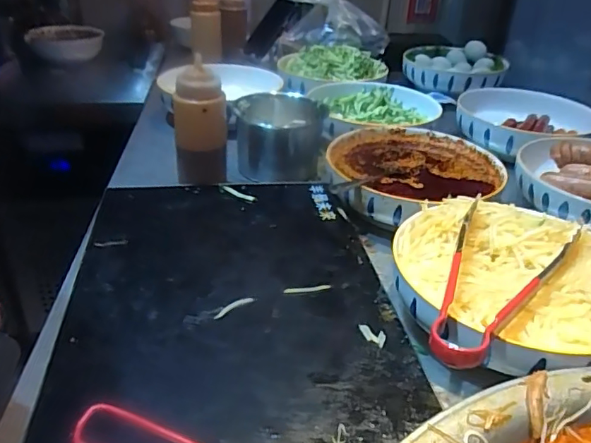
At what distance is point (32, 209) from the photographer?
41.13 inches

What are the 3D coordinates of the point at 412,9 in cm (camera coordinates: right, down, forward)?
(31.5, -57.2, 135.7)

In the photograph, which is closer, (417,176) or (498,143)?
(417,176)

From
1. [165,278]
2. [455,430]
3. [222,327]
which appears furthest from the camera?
[165,278]

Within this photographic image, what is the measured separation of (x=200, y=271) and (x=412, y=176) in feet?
1.013

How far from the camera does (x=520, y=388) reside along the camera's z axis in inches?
14.06

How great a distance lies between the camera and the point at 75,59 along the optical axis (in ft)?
3.939

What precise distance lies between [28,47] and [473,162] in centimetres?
101.5

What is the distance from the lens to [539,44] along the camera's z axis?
4.128ft

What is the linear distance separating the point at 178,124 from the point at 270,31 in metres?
0.911

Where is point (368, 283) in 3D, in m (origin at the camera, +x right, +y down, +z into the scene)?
(0.073, 0.062, 0.501)

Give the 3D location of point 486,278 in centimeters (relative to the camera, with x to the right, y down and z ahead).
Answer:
(17.6, 5.3, 46.7)

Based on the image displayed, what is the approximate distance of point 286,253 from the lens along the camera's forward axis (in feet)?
1.787

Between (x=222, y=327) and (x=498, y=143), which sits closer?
(x=222, y=327)

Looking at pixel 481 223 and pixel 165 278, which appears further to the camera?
pixel 481 223

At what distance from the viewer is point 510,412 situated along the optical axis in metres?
0.346

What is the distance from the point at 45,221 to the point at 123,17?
2.394 ft

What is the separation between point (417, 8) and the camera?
4.424ft

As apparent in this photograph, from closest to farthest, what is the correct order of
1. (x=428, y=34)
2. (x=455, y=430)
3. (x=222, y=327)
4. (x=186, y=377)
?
1. (x=455, y=430)
2. (x=186, y=377)
3. (x=222, y=327)
4. (x=428, y=34)

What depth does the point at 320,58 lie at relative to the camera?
3.309 feet

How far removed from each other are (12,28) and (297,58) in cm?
65.3

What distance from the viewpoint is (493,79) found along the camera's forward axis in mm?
1061

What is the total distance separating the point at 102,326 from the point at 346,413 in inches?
8.52
